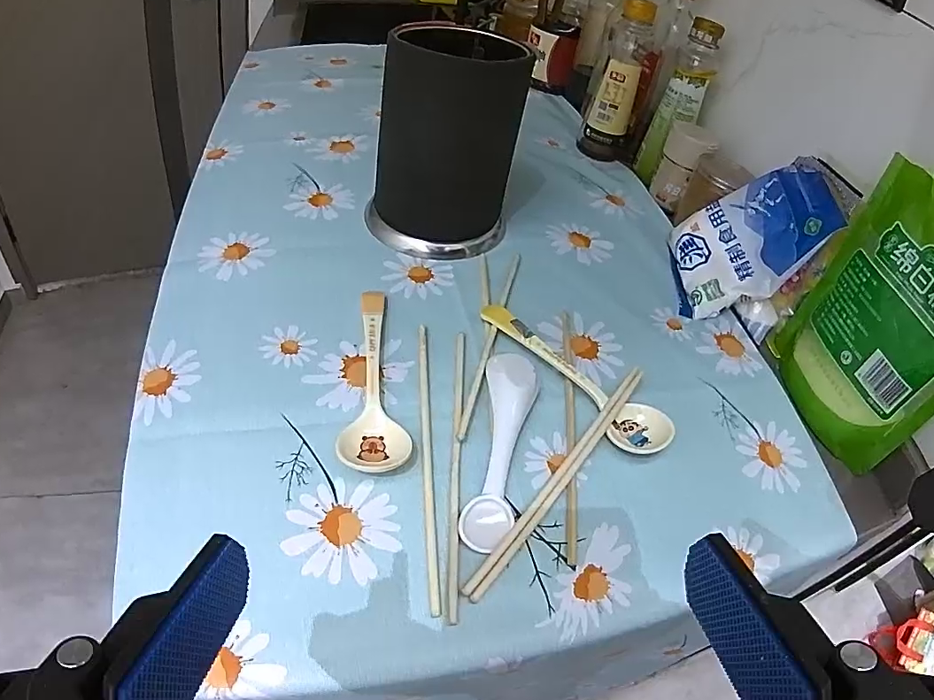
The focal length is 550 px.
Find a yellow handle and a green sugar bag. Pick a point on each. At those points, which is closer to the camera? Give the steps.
Yellow handle: at (495, 314), depth ≈ 37.4 cm
Green sugar bag: at (933, 278), depth ≈ 26.9 cm
Depths: 26.9 < 37.4
Answer: green sugar bag
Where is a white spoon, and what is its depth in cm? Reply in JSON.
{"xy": [485, 518], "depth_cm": 28.6}
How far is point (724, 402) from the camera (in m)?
0.374
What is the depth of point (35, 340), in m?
1.329
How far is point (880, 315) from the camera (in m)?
0.309
